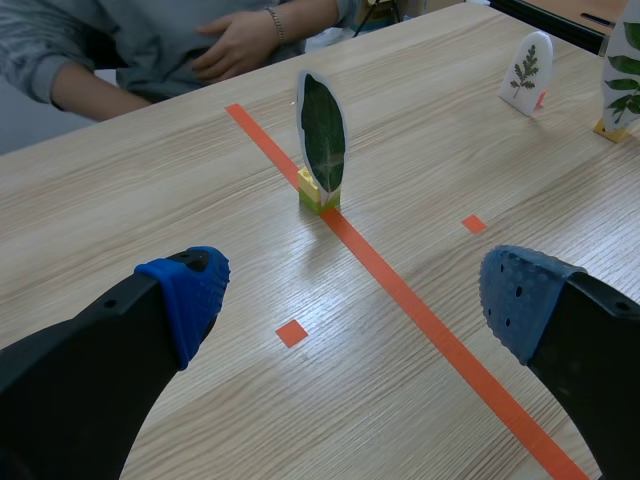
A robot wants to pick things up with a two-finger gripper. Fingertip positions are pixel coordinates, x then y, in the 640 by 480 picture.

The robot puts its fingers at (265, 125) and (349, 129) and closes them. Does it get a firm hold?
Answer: No

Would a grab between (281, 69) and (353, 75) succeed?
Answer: No

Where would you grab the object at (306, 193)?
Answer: [[278, 103], [357, 108]]

